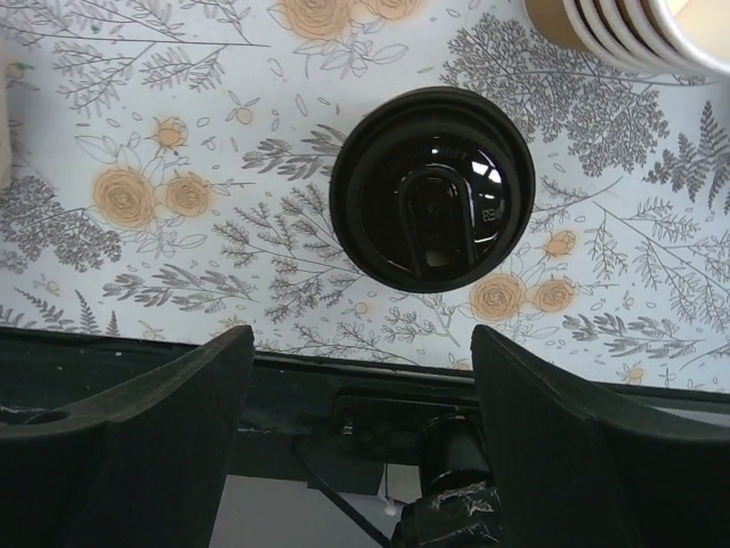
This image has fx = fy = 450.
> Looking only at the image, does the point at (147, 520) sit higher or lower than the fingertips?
Lower
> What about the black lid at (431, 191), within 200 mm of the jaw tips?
Yes
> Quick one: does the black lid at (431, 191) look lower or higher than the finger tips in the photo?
Higher
